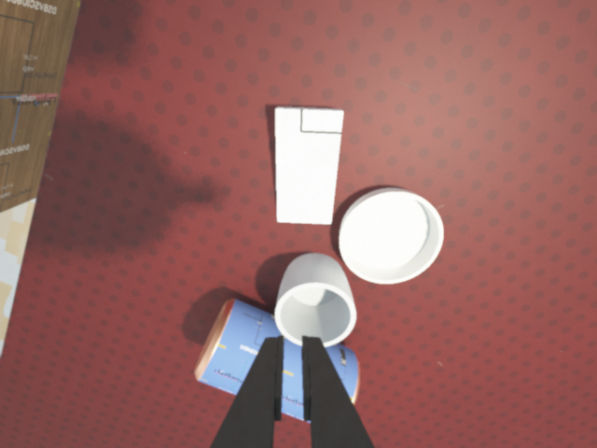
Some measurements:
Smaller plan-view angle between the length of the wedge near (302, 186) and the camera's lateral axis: 88°
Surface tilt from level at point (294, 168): 13°
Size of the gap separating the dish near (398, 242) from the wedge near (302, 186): 0.8cm
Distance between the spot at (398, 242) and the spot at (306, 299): 9.1cm
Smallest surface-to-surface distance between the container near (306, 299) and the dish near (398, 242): 0.7cm
